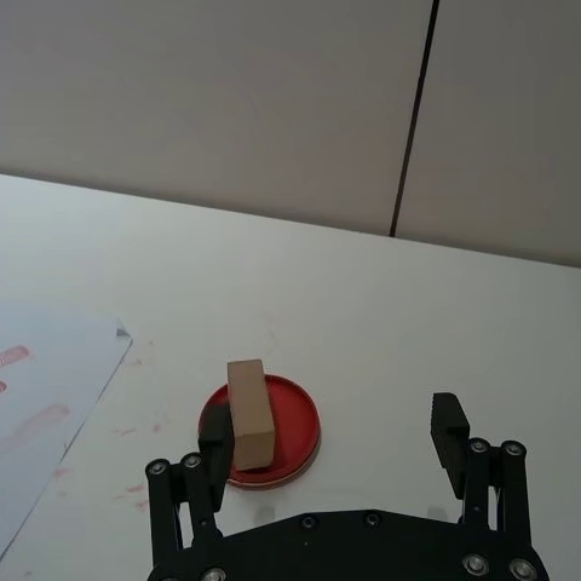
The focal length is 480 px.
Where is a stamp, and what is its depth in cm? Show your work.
Location: (248, 410)
Edges: (248, 361), (255, 468)
Size in the image = √((255 − 248)² + (468 − 361)²) = 107 px
Physical size ≈ 5.3 cm
Distance from the camera = focal length × physical size / size in the image = 480 × 5.3 / 107 = 23.8 cm
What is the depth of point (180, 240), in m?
0.391
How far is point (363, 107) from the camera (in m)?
0.352
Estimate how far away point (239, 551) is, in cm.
10.3
